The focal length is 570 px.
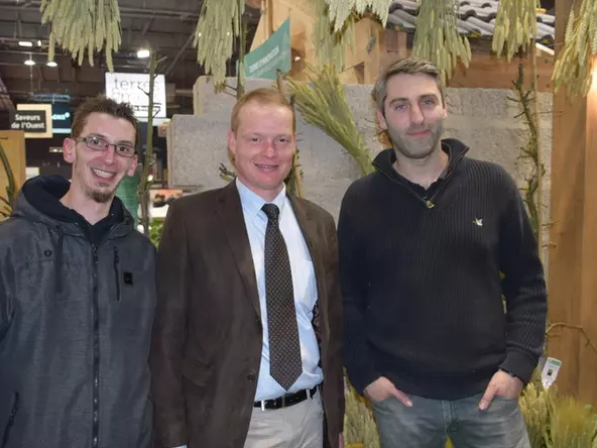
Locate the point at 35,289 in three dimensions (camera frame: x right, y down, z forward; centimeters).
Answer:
(-65, 16, 138)

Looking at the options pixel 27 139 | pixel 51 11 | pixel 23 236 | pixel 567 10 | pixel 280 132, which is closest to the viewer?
pixel 51 11

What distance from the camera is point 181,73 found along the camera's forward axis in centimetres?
1612

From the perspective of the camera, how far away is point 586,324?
3.28m

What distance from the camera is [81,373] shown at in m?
1.40

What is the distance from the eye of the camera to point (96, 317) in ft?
4.68

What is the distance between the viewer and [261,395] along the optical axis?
159cm

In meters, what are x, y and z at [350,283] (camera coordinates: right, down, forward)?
(0.17, 0.19, 1.84)

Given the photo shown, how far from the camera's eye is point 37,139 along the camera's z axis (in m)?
21.3

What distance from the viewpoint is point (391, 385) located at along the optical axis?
1.73 m

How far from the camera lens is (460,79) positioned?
358 cm

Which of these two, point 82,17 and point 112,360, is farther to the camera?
point 112,360

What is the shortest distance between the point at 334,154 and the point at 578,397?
1.96 metres

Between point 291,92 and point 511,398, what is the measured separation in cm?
180

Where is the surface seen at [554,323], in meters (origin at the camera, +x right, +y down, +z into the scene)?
(1.46, 0.57, 3.35)

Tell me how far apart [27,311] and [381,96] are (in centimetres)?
120

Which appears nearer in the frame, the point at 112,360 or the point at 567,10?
the point at 112,360

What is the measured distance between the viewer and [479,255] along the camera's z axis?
67.6 inches

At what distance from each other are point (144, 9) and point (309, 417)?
9.56m

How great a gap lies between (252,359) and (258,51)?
2.11 meters

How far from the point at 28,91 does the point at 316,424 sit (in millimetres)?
17475

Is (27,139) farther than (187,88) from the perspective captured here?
Yes

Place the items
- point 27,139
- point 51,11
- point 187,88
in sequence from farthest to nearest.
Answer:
point 27,139 → point 187,88 → point 51,11
